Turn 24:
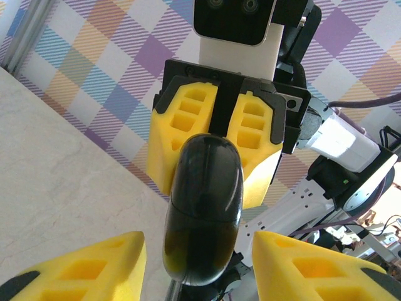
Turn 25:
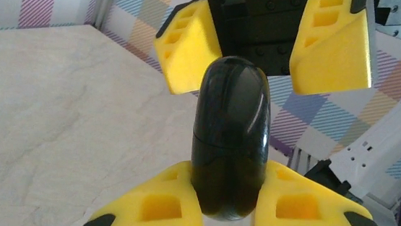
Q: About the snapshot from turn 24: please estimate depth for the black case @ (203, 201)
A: Approximately 6.2 cm
